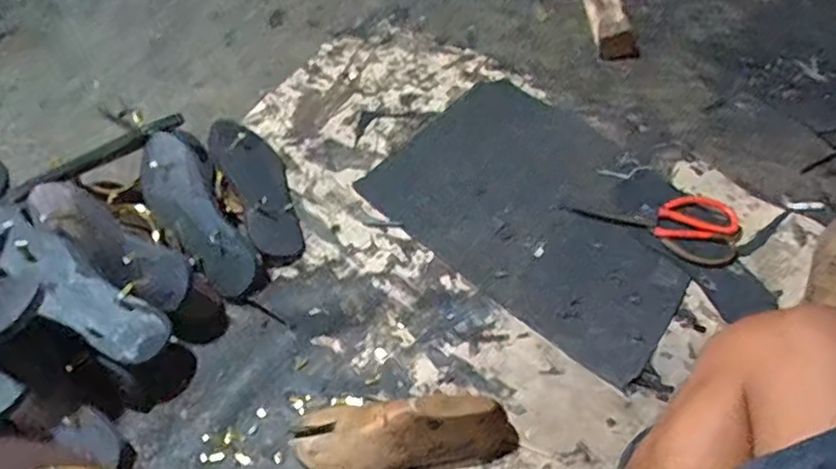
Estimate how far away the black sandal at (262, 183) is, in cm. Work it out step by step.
Edge pixels: (221, 118), (291, 263)
Physical size ≈ 21.8 cm
Size in pixels = sqrt((291 - 221)^2 + (263 - 118)^2) = 161 px
Focal length ≈ 630 px
Distance from the camera = focal length * physical size / size in pixels = 630 * 21.8 / 161 = 85.3 cm
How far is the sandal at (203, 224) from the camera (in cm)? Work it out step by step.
Edge pixels: (151, 135), (241, 298)
Physical size ≈ 23.8 cm
Size in pixels = sqrt((241 - 151)^2 + (298 - 135)^2) = 186 px
Distance from the camera = focal length * physical size / size in pixels = 630 * 23.8 / 186 = 80.6 cm
